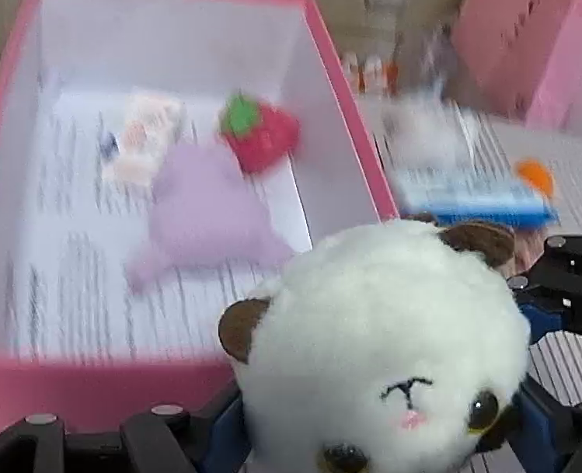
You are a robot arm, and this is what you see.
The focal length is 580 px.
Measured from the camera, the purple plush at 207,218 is 34.6 cm away.
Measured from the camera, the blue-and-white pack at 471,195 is 39.4 cm away.
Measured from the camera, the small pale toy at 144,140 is 39.1 cm away.
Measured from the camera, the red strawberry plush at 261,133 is 40.7 cm away.
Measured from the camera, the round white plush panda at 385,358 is 10.5 cm away.
